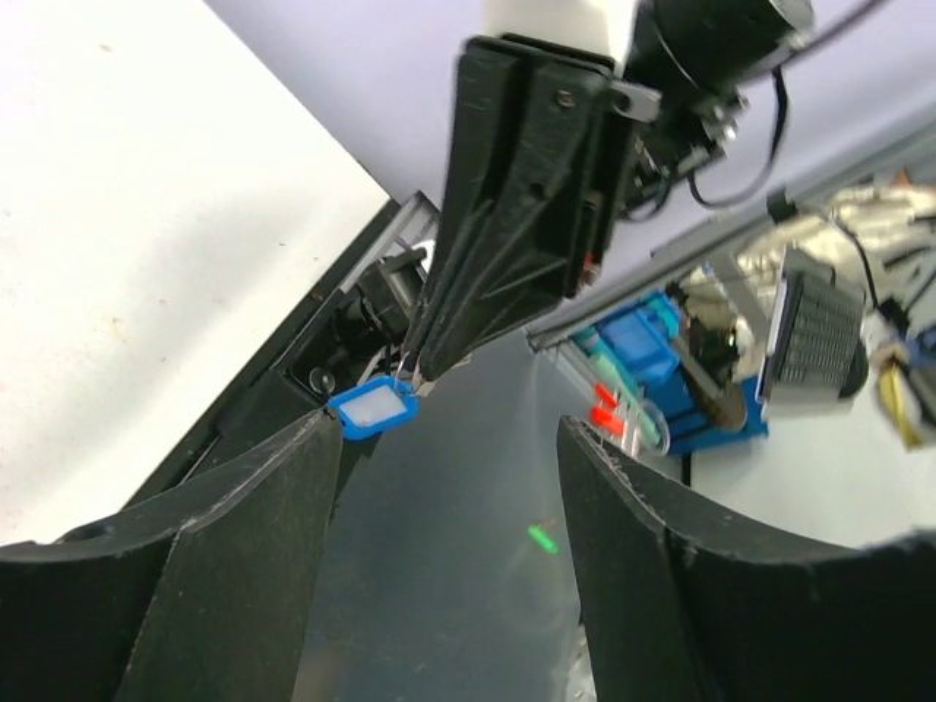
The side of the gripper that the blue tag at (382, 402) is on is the left.
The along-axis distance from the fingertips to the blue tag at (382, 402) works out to 5 cm.
